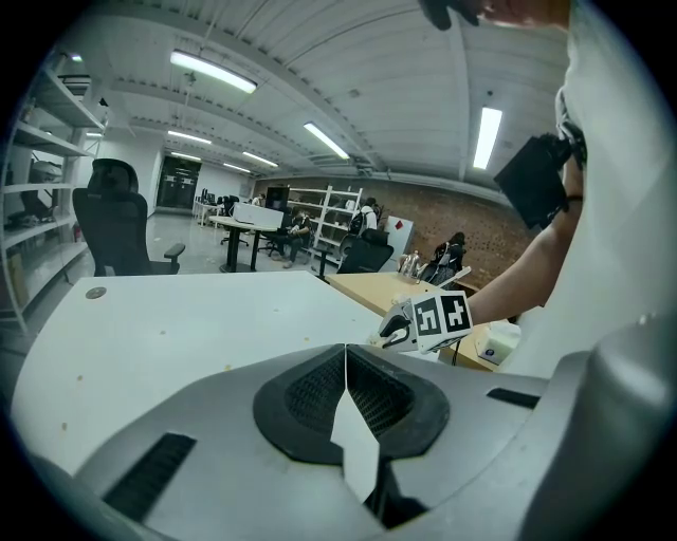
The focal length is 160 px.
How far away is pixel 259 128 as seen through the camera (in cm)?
264.7

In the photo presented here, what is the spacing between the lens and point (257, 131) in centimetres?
266.6

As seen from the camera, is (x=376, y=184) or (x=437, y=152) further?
(x=376, y=184)

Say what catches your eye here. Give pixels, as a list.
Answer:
- black office chair [111,227]

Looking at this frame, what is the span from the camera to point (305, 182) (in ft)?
16.478

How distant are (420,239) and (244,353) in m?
3.617

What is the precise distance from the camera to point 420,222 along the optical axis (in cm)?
323.3

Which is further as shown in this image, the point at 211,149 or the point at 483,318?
the point at 211,149

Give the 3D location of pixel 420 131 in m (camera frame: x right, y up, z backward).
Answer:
(1.250, 2.202, -1.936)

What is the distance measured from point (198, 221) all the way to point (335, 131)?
5390 millimetres

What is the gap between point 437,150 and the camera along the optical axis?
223.0 cm

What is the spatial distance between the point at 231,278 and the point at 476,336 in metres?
0.910

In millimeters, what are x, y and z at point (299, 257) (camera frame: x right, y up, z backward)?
(-1051, 285, -3884)

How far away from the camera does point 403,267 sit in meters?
1.125

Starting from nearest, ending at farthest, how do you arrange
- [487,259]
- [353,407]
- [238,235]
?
[353,407], [238,235], [487,259]

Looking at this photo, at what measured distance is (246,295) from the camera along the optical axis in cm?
38.4

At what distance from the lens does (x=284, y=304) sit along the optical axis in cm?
40.4

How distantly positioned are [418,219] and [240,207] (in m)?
3.359
